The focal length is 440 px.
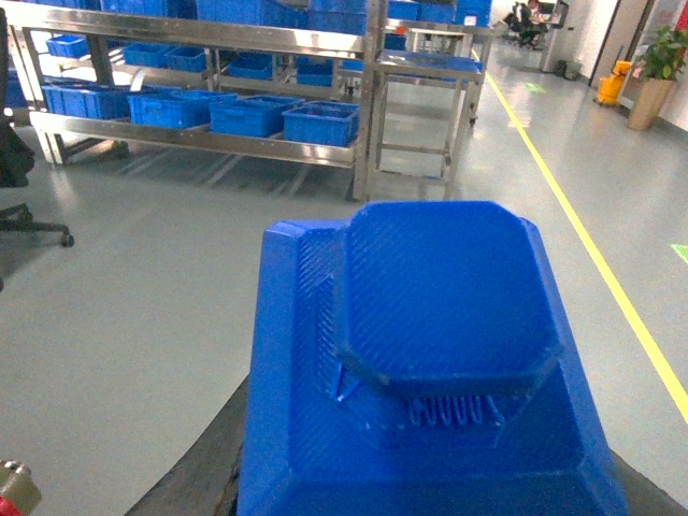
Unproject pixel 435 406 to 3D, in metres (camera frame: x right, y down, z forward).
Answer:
(0.011, 0.019, 0.061)

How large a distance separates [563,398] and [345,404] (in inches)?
1.29

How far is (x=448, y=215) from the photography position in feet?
0.211

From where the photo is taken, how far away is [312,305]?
0.065 metres

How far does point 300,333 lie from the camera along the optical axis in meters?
0.063

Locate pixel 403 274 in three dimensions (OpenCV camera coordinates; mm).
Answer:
(7, 1, 61)

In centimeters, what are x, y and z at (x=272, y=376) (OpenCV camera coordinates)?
(-1.2, 1.5, 6.1)

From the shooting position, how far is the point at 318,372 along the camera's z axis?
0.061 meters

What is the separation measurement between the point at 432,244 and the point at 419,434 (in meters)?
0.027

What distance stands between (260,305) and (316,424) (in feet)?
0.061

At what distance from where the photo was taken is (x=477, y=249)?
0.063 meters

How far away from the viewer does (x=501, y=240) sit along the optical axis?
6.3 cm

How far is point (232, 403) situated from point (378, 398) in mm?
27

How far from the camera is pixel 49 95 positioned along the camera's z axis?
2.393 m

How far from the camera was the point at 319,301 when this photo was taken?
6.5 centimetres

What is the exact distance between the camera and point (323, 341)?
0.063 metres
